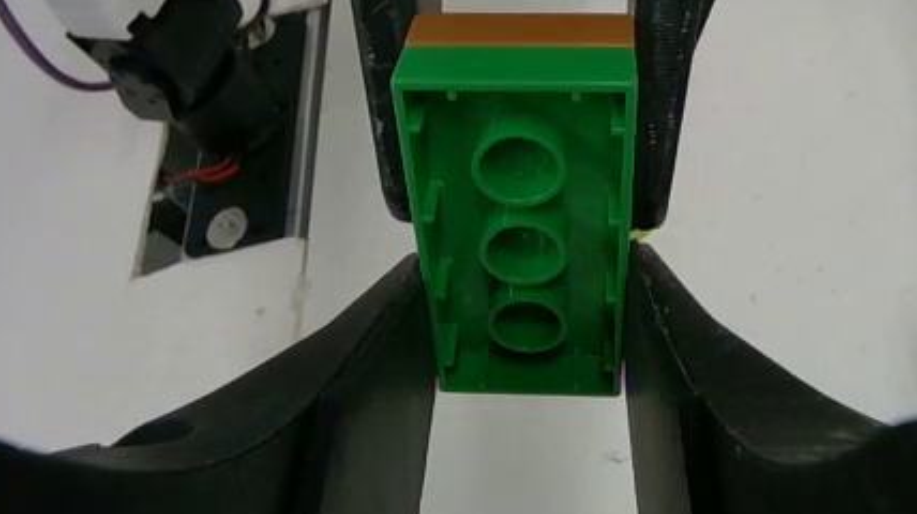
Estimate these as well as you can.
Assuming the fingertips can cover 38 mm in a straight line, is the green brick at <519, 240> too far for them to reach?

no

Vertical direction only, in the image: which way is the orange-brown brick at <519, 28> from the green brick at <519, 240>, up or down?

up

